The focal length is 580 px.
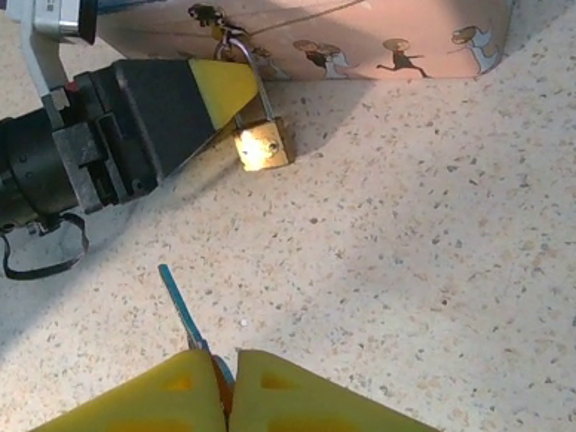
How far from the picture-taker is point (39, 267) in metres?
0.401

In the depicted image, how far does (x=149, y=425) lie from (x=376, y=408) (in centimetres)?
2.8

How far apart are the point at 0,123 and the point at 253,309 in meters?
0.158

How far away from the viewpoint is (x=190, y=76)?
0.860ft

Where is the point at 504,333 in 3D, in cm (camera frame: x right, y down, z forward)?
(8.3, 4.5, 23.9)

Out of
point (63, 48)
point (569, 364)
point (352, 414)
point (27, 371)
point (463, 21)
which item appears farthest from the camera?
point (63, 48)

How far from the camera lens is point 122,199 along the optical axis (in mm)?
266

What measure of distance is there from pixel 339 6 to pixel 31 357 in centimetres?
29.1

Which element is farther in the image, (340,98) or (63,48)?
(63,48)

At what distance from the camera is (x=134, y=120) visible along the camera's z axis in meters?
0.257

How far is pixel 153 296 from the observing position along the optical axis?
337mm

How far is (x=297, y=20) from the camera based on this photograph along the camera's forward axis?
10.61 inches

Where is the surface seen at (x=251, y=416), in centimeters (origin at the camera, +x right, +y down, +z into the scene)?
(-0.5, 2.4, 7.2)

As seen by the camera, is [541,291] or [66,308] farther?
[66,308]

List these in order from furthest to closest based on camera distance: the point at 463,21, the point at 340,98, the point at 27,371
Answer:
the point at 27,371 > the point at 340,98 > the point at 463,21

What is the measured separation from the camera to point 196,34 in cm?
30.8

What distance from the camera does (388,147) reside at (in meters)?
0.293

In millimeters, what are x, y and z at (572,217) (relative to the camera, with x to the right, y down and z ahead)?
(110, 0, 241)

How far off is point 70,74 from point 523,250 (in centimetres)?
38.4

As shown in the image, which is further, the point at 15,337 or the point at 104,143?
the point at 15,337

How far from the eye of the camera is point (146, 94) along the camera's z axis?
0.837ft

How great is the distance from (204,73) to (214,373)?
0.203 m

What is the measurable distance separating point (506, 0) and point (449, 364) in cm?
16.4
